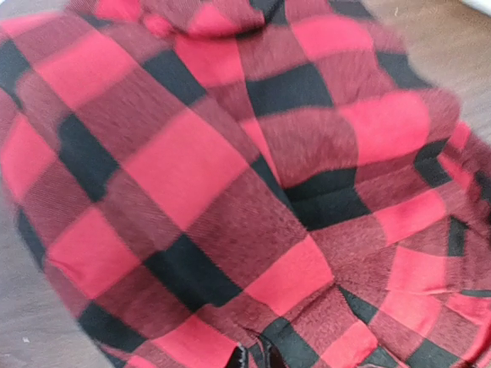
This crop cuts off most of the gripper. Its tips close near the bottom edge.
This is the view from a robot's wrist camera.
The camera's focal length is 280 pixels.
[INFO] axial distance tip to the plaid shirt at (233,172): 4.6 cm
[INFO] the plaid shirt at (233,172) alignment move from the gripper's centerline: 0.9 cm to the left; 5.4 cm up
